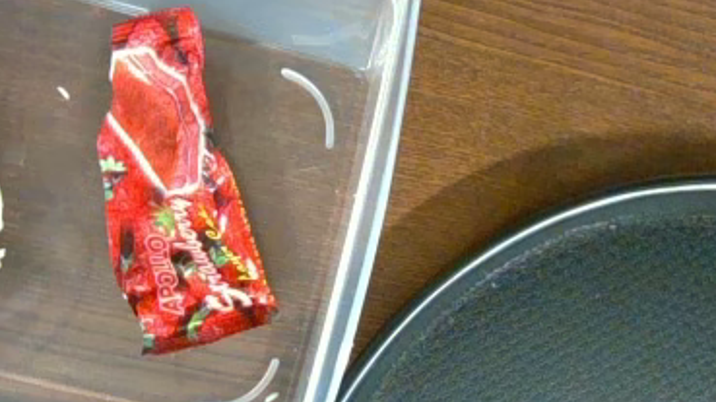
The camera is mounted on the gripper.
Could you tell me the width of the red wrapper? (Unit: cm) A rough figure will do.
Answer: 5 centimeters
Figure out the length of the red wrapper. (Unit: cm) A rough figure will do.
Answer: 13 centimeters
